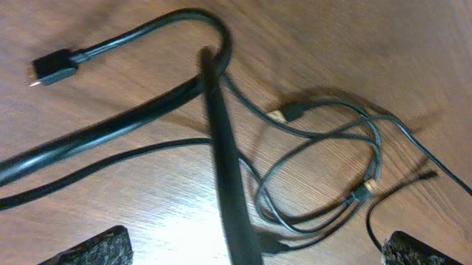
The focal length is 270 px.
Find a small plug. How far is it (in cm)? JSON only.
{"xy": [53, 68], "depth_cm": 15.4}
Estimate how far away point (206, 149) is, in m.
0.225
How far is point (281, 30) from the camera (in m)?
0.209
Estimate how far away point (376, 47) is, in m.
0.252
